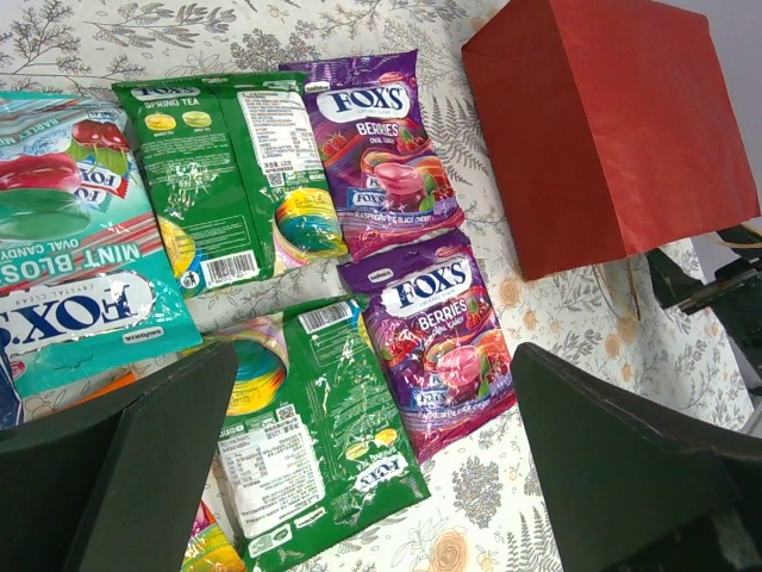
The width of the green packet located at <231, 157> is 124 mm.
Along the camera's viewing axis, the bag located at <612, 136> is 410 mm out.
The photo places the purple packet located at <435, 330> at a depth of 392 mm.
